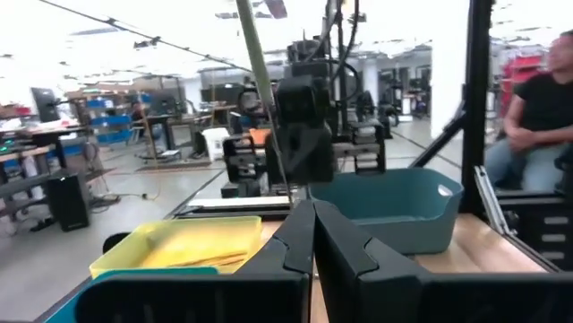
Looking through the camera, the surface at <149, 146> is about 587 centimeters away.
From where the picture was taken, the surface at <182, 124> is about 564 centimeters away.
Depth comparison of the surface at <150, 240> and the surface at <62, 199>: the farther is the surface at <62, 199>.
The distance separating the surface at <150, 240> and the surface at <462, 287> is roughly 70 centimeters.
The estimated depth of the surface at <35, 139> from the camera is 348 centimeters.
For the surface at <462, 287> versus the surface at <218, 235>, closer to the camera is the surface at <462, 287>.
